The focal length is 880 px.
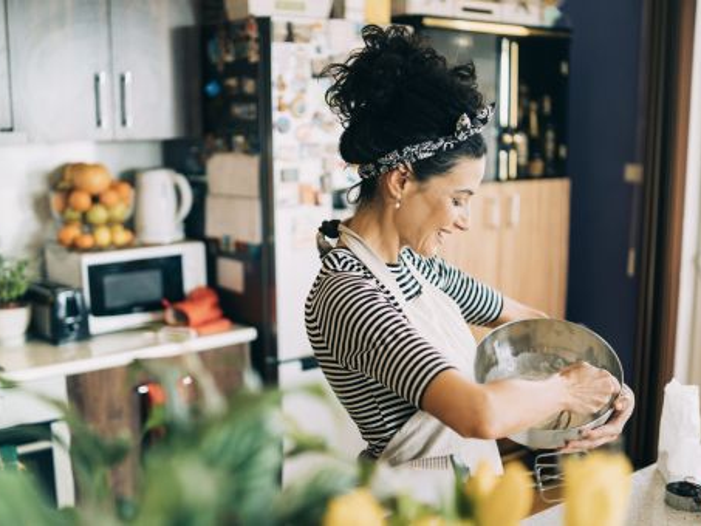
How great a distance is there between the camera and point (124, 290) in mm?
3024

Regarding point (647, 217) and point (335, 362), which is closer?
point (335, 362)

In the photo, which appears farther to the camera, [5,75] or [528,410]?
[5,75]

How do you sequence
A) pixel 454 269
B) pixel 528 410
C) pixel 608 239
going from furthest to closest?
pixel 608 239
pixel 454 269
pixel 528 410

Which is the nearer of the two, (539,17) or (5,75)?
(5,75)

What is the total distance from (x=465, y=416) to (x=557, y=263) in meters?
2.63

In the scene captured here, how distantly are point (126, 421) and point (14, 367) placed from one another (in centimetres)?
39

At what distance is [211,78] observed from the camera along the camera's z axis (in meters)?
3.11

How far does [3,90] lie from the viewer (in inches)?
106

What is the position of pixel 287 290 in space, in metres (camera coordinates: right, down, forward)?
(-0.22, 0.09, 3.03)

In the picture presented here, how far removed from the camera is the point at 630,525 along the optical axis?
5.20ft

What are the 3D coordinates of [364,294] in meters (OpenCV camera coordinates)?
(0.02, 0.05, 1.45)

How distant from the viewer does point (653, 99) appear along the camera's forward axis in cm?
343

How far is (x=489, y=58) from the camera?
352cm

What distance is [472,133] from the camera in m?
1.58

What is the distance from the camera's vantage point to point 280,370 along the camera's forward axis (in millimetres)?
3040

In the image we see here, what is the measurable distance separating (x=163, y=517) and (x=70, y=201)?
273cm

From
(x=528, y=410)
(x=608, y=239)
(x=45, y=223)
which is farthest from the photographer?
(x=608, y=239)

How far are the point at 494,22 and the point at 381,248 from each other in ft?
6.99

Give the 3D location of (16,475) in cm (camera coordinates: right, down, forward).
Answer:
(-20, 13, 51)

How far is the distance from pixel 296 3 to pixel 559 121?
1410mm

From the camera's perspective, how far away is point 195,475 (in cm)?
46

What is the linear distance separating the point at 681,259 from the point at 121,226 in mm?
2160
